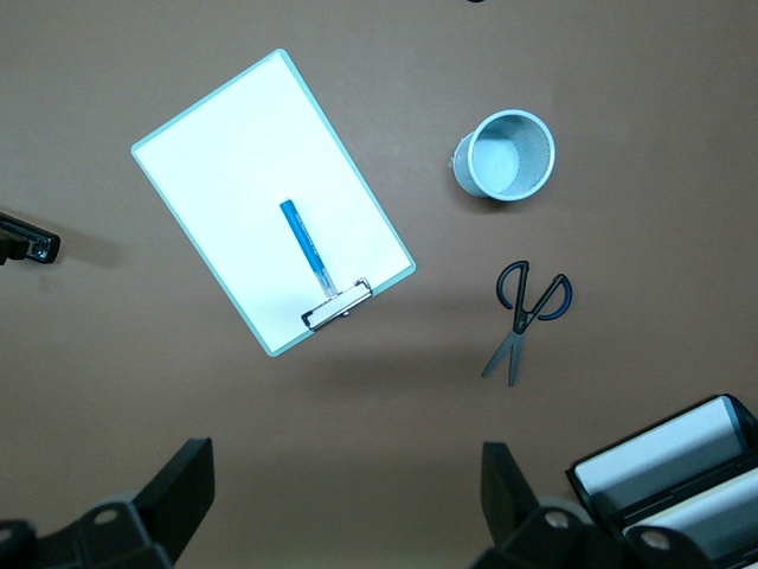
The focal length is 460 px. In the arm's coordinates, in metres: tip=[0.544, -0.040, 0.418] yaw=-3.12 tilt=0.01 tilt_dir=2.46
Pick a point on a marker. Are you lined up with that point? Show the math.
Marker: at (302, 242)
Where the gripper would land: (367, 294)
Gap right in the picture ≈ -0.077 m
Gap up in the picture ≈ 0.066 m
Picture right, in the arm's axes = (cos(yaw), sin(yaw)) = (cos(-3.12), sin(-3.12)) = (-1.000, -0.022)
Picture up, in the arm's axes = (-sin(yaw), cos(yaw)) = (0.022, -1.000)
Move = gap right × picture right + gap up × picture up = -0.077 × (-1.000, -0.022) + 0.066 × (0.022, -1.000) = (0.078, -0.064) m
Goal = tip + move = (0.544, -0.040) + (0.078, -0.064) = (0.622, -0.104) m
Distance to move = √(0.078² + (-0.064)²) = 0.101 m
Lined up (within 0.02 m)? 0.101 ≥ 0.02, so no
